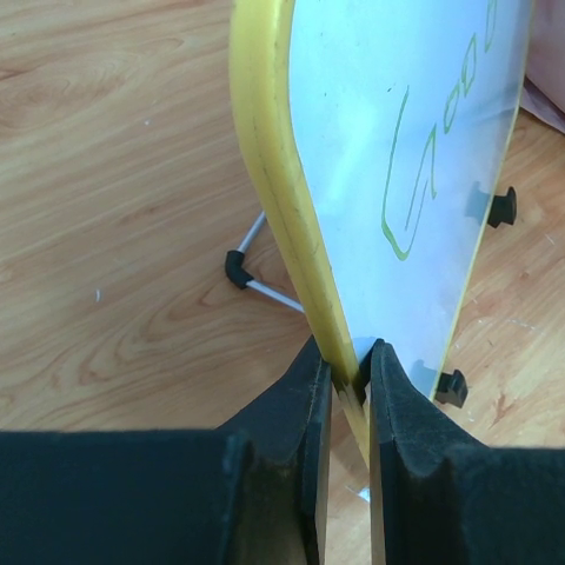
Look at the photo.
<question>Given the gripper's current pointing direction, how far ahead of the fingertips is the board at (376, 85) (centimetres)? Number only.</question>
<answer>1.8</answer>
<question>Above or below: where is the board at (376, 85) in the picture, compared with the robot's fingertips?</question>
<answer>above</answer>
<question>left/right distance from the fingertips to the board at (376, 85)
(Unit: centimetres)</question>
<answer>0.5 right</answer>
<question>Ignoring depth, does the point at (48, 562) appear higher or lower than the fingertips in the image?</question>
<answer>lower</answer>
